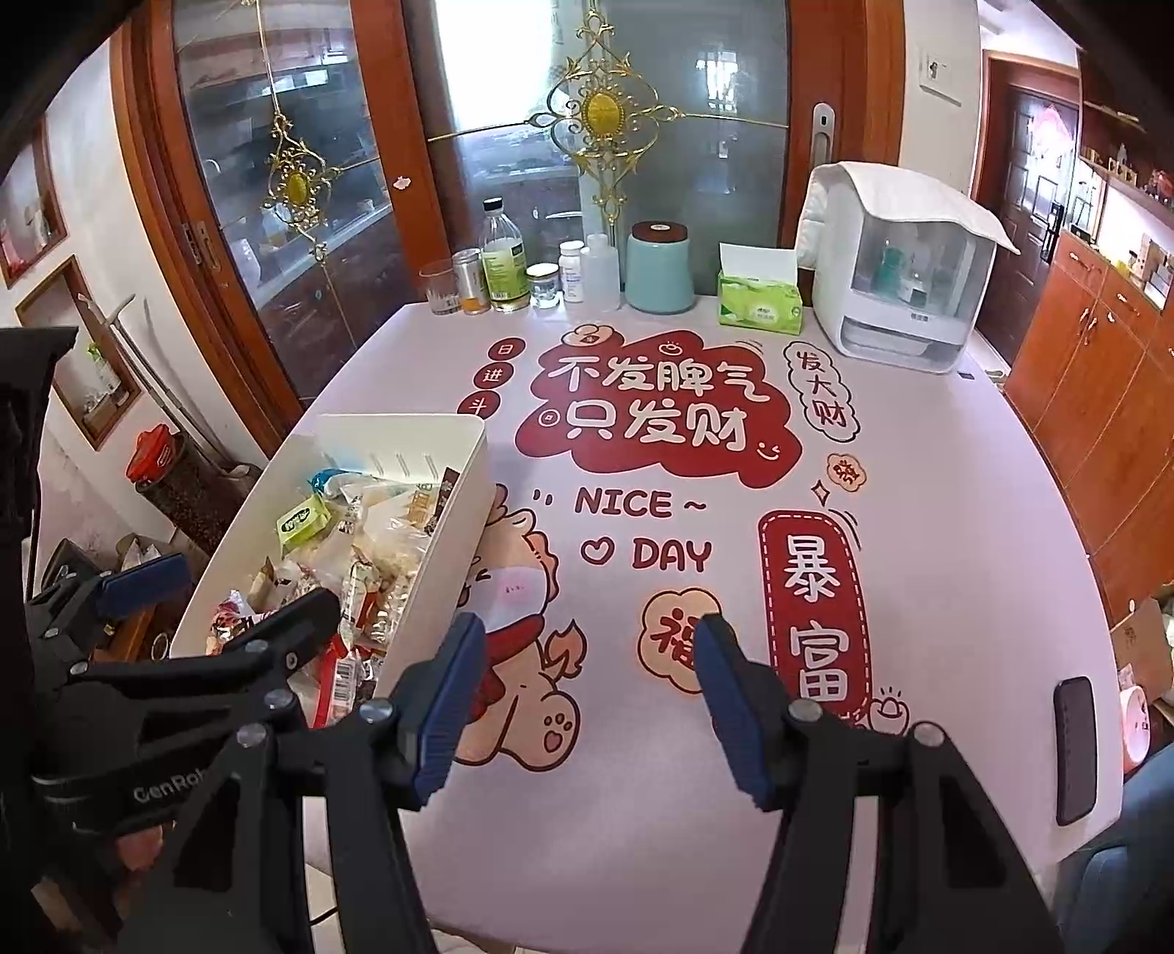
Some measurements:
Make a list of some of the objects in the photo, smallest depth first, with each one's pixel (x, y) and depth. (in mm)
1. green snack packet: [301, 523]; 379 mm
2. white cup storage box: [420, 448]; 436 mm
3. white cup storage box: [902, 261]; 437 mm
4. green tissue pack: [758, 289]; 580 mm
5. green snack packet: [760, 304]; 584 mm
6. teal canister: [659, 279]; 612 mm
7. white plastic bottle: [600, 262]; 617 mm
8. green labeled bottle: [504, 262]; 634 mm
9. white plastic bottle: [569, 261]; 648 mm
10. small glass jar: [543, 277]; 668 mm
11. silver can: [472, 286]; 680 mm

